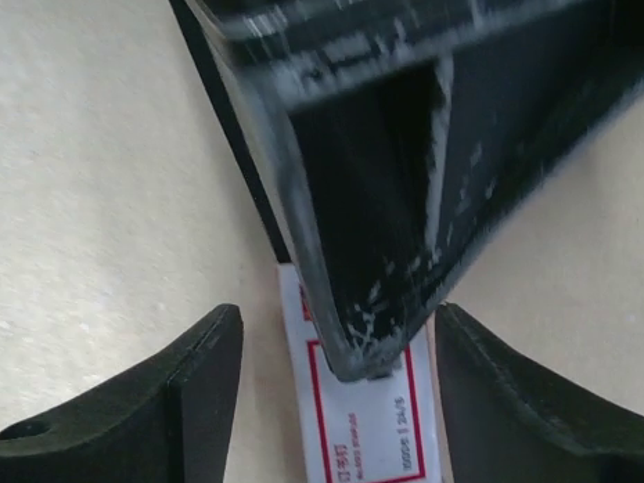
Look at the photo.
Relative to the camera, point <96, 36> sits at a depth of 0.158 metres.
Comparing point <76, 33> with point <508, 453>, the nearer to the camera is point <508, 453>.
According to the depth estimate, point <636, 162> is 0.177 metres from the camera.
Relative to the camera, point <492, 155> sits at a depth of 0.098 metres.
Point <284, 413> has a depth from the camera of 0.171 metres.
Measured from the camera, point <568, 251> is 0.177 metres away.
